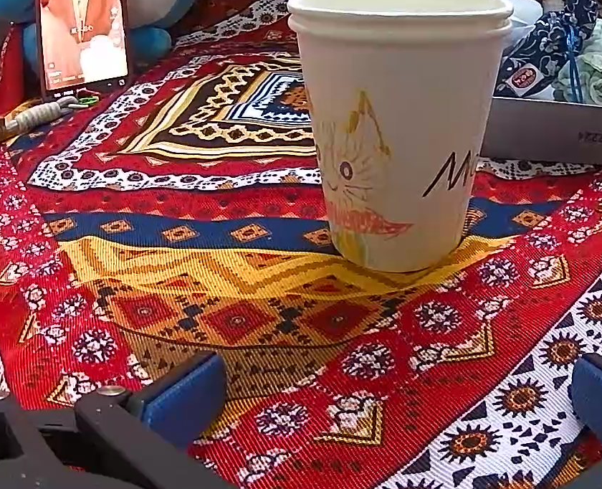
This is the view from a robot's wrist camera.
Q1. Work out which of the spot at (418, 467) and the spot at (298, 277) is closer to the camera.
A1. The spot at (418, 467).

Q2. Work out which of the spot at (440, 341) and the spot at (75, 299) is closer to the camera.
A2. The spot at (440, 341).

Q3. Work out which of the spot at (242, 261) and the spot at (64, 339) is closer to the camera.
A3. The spot at (64, 339).

Q4. Find the distance between the spot at (308, 290) and the camera. No need to be exact. Spell it out.
A4. Nineteen centimetres.

Q5. What's the length of the vector from the spot at (75, 299) to the spot at (64, 339)? No need to be exact. Spell it out.
A5. Two centimetres.

Q6. I need the actual distance from the spot at (418, 467) to the spot at (440, 341), not the on-screen one. No need to be exact. Spell it out.
A6. Five centimetres.

